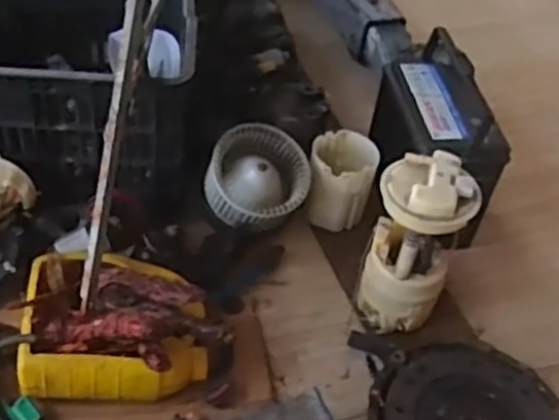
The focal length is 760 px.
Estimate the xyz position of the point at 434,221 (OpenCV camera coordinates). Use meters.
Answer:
(0.184, 0.015, 0.914)

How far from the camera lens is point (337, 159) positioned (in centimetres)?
119.5

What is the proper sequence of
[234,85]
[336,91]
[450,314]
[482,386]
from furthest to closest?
[336,91]
[234,85]
[450,314]
[482,386]

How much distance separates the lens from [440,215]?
0.908 m

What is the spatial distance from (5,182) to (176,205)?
23.8 cm

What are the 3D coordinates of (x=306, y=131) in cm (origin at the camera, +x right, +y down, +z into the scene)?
(4.3, -12.6, 121.8)

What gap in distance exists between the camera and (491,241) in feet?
3.910

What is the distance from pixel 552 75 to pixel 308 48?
0.639 meters

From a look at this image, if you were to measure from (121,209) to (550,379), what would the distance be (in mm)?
610

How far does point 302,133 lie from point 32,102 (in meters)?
0.435

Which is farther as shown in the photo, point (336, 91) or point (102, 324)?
point (336, 91)

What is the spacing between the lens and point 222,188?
3.505 feet

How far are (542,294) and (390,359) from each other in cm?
29.8

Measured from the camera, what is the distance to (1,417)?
0.864 m

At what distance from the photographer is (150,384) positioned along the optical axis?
2.859 feet

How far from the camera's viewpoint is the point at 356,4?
149.5 centimetres

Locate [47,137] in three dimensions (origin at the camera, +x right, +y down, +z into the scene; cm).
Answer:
(-32.1, -10.0, 103.4)

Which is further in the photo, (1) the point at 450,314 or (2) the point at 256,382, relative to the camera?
(1) the point at 450,314

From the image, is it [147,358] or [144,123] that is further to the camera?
[144,123]

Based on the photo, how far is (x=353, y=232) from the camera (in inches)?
46.51

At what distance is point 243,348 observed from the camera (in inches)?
39.25

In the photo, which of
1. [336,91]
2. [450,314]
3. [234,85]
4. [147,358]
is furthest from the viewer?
[336,91]

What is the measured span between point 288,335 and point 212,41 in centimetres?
55.3
